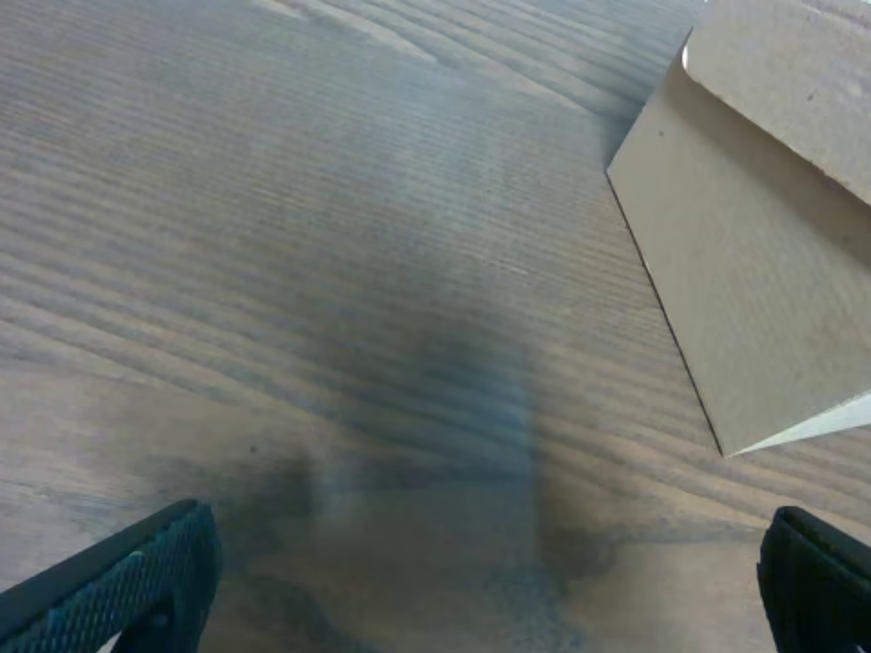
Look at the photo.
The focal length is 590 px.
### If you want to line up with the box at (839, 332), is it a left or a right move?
right

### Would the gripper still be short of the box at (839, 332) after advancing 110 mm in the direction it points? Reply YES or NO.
NO

